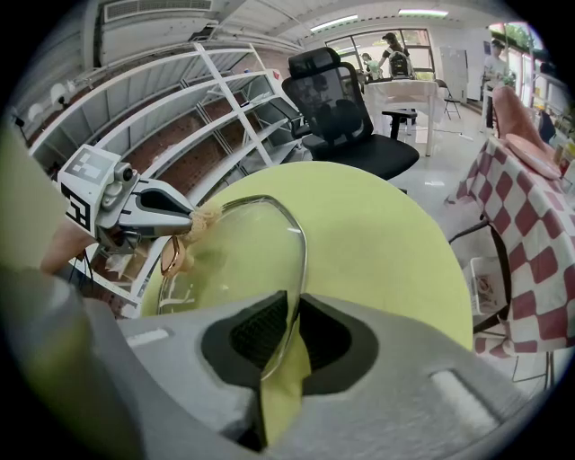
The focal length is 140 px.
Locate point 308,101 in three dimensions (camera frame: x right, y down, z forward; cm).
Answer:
(11.9, -81.5, 70.6)

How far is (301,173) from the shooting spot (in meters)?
0.243

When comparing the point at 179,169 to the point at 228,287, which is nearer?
the point at 228,287

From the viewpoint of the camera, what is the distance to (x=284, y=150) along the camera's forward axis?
2.220 metres

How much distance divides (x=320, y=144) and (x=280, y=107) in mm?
1477

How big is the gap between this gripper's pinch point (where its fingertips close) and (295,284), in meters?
0.020

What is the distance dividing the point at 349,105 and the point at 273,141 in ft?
7.004

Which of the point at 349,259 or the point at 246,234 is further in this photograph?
the point at 246,234

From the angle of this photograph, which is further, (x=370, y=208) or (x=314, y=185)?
(x=314, y=185)

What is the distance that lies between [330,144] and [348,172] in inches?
33.14

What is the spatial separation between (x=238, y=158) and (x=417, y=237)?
165.6 centimetres

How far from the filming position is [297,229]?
160mm

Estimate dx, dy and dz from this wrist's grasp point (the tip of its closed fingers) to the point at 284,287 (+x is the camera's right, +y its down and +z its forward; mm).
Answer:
(1, 7, 20)

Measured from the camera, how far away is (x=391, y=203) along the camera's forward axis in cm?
13.2

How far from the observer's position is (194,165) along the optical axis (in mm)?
1483

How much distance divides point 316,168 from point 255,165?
225.2cm

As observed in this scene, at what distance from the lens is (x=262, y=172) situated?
0.326 m

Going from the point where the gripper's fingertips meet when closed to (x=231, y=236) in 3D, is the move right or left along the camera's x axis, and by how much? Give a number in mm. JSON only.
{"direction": "left", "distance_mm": 90}

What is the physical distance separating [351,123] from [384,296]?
1085 millimetres

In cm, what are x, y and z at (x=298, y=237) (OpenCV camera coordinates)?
(0.9, 1.4, 15.4)

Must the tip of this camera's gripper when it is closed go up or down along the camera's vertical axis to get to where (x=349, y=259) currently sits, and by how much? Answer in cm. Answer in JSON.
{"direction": "up", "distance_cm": 2.2}

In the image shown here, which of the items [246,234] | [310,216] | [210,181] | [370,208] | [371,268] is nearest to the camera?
[371,268]

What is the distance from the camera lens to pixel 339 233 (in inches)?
5.43

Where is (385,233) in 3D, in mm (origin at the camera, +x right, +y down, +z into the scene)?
(92, 7, 116)

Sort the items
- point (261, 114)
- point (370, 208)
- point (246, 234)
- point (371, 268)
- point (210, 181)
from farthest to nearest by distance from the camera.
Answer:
point (261, 114), point (210, 181), point (246, 234), point (370, 208), point (371, 268)

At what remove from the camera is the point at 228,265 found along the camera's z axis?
0.176 metres

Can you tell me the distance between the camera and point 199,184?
4.496 feet
